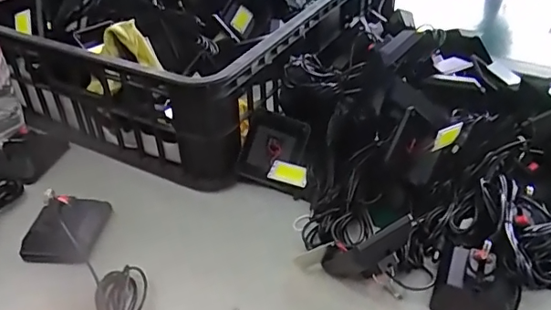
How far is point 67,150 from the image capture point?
0.636 meters

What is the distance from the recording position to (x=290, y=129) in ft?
1.947

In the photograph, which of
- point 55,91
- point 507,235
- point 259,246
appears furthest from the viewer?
point 55,91

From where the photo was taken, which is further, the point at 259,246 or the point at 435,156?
the point at 435,156

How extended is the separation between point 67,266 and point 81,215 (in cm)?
4.9

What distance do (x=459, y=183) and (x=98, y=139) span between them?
1.390ft

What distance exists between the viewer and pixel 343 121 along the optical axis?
58.9 centimetres

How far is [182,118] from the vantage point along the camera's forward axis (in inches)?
21.61

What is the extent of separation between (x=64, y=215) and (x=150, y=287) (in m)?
0.112

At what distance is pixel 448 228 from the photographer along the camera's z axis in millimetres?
488

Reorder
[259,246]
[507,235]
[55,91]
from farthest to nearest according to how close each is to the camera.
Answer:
[55,91], [259,246], [507,235]

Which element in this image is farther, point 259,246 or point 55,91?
point 55,91

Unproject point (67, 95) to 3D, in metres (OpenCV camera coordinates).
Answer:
(-0.246, -0.071, 0.616)

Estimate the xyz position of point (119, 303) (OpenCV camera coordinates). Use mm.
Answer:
(-136, 129, 451)

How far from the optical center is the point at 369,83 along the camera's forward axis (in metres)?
0.609

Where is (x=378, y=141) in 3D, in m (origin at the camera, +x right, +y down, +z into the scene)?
(0.110, -0.014, 0.557)

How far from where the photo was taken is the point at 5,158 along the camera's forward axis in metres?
0.588

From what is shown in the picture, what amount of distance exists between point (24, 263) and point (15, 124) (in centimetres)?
21.6

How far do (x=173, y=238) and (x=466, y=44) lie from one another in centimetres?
52.0

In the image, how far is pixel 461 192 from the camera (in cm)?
53.4

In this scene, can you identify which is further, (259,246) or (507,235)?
(259,246)

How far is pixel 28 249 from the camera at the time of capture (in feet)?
1.618

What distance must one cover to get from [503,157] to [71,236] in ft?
1.450
